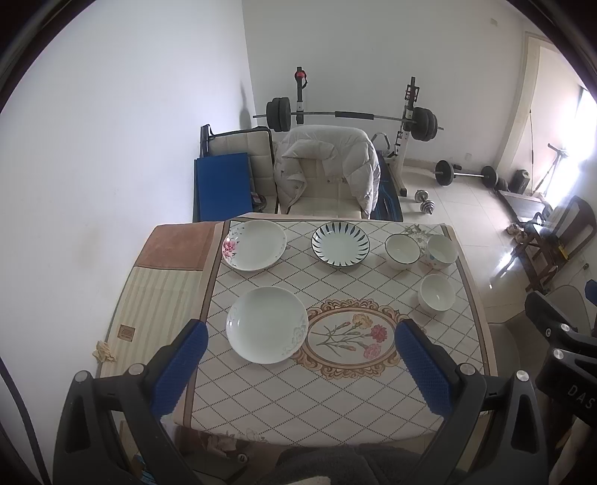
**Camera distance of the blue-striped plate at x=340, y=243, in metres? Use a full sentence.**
The blue-striped plate at x=340, y=243 has a depth from the camera of 0.73 m.

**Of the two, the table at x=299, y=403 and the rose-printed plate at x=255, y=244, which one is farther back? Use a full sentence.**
From the camera's viewpoint, the farther of the table at x=299, y=403 and the rose-printed plate at x=255, y=244 is the rose-printed plate.

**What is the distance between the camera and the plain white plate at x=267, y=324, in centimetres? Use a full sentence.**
The distance from the camera to the plain white plate at x=267, y=324 is 57 cm.

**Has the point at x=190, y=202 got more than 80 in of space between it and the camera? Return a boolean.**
False

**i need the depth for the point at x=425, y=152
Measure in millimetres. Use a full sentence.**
The point at x=425, y=152 has a depth from the camera of 2175 mm.

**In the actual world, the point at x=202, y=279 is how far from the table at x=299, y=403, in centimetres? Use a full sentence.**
Measured point to point, the point at x=202, y=279 and the table at x=299, y=403 are 46 cm apart.

